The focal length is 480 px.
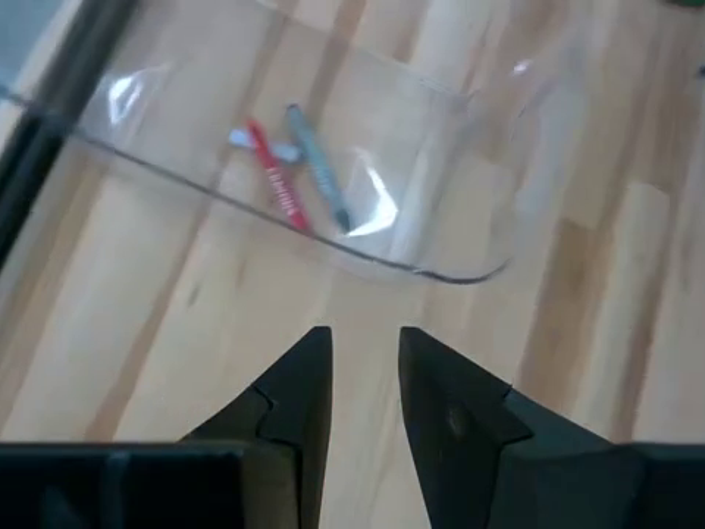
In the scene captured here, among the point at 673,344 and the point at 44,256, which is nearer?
the point at 44,256

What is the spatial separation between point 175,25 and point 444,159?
19.8 cm

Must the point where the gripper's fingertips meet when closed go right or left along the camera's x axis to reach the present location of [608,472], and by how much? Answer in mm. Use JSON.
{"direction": "right", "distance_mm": 17}

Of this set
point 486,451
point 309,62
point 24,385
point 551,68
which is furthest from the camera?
point 551,68

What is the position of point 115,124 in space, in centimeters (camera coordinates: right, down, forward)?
(-14.8, -8.7, 28.8)

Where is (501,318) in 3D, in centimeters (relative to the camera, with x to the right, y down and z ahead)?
(9.7, 3.5, 31.7)

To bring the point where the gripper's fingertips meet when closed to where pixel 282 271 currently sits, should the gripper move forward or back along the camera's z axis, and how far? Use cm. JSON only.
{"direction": "forward", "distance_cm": 18.4}

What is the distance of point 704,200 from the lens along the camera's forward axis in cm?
36.1

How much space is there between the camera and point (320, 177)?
306 millimetres

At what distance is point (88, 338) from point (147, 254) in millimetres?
58

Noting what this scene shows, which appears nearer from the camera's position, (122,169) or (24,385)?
(24,385)

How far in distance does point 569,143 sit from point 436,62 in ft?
0.36

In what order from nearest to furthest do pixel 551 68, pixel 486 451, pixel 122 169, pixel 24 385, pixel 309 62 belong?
pixel 486 451, pixel 24 385, pixel 122 169, pixel 309 62, pixel 551 68

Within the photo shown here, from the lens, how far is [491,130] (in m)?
0.34

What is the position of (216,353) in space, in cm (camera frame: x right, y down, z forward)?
(-8.1, 5.3, 27.9)

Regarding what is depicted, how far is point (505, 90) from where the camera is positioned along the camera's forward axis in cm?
34.5

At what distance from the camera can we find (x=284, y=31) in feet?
1.05

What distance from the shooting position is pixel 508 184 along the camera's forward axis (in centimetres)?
33.4

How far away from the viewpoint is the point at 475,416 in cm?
6.7

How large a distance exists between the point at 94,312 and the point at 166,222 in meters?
0.07

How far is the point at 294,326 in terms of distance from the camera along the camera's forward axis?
0.952ft

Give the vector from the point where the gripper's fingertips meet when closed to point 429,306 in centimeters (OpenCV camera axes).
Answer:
(4.4, 0.7, 19.9)

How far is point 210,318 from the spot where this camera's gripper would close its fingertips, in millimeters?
194

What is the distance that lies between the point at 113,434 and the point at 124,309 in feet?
0.23

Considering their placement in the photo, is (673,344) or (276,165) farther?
(673,344)

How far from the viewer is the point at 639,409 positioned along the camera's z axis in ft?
1.07
